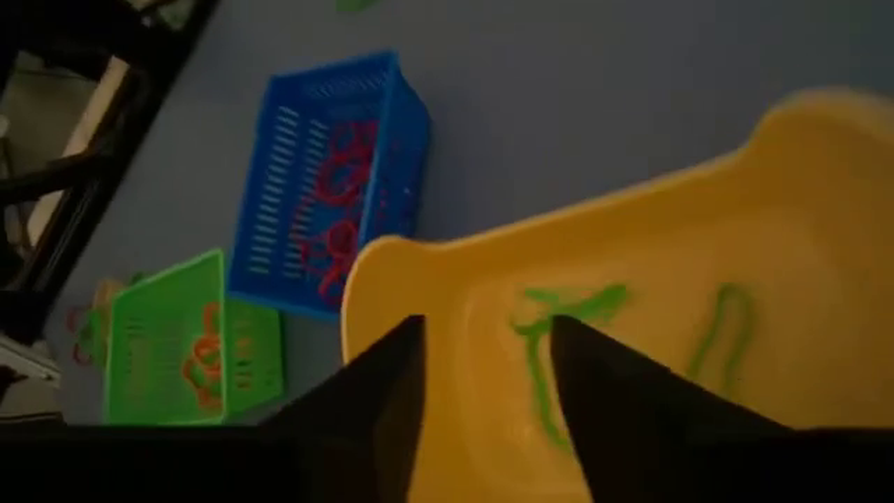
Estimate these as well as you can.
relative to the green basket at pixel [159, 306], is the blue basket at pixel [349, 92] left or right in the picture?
right

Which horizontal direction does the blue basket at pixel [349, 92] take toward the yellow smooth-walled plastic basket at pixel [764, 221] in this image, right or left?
right

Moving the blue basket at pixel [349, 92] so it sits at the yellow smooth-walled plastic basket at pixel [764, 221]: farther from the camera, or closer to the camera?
closer

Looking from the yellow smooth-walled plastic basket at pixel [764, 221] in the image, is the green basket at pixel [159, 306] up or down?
down

